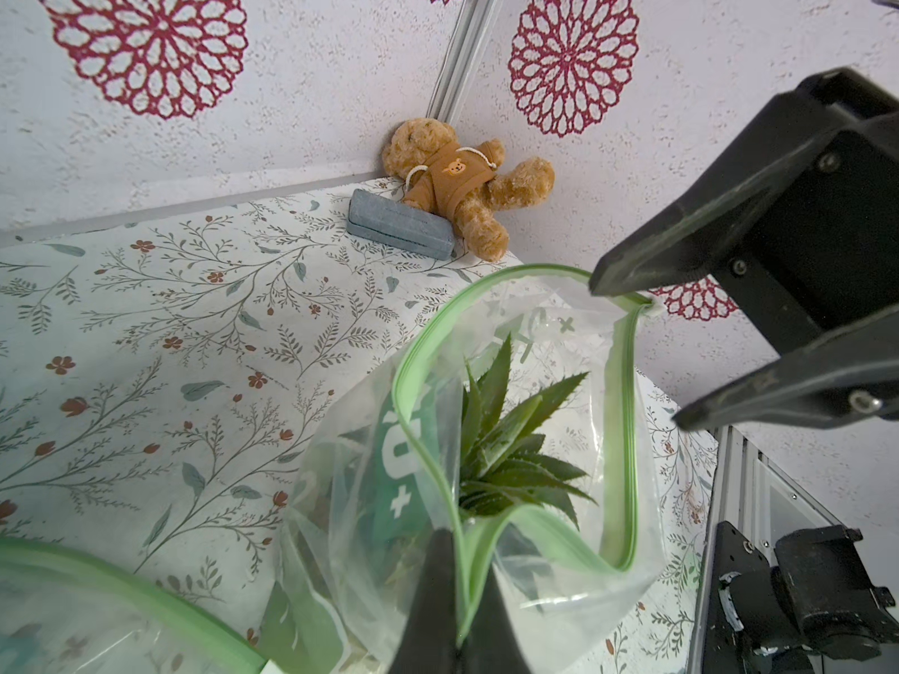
The end effector points straight at the green zip strip at (81, 569) after shifting 24 cm left and 15 cm down.
The forward distance from the fingertips along the gripper's axis to the green zip strip at (81, 569) is 9 cm.
